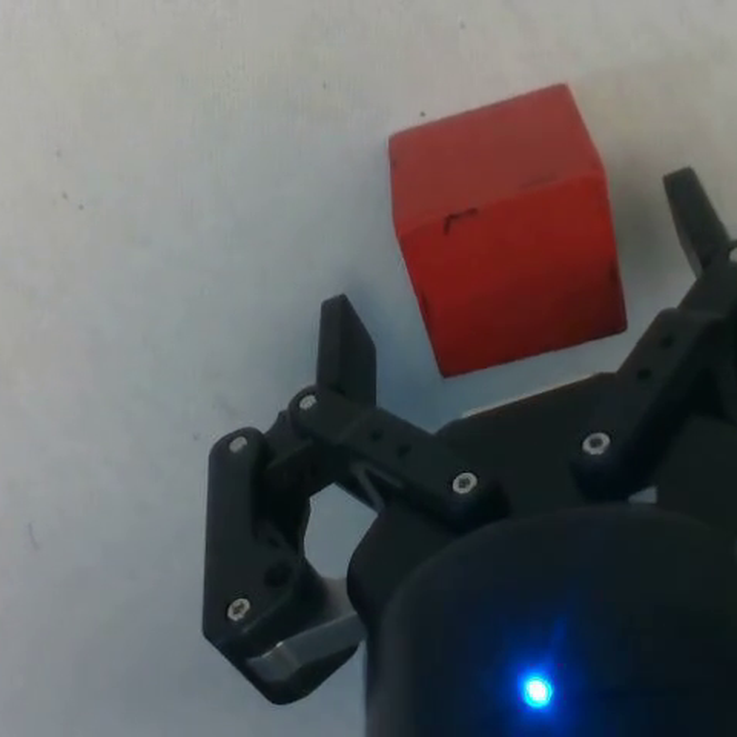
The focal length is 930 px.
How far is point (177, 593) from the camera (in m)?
0.39
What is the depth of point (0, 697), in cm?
42.2
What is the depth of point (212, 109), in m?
0.26
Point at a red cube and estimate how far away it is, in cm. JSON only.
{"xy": [498, 185], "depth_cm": 22.6}
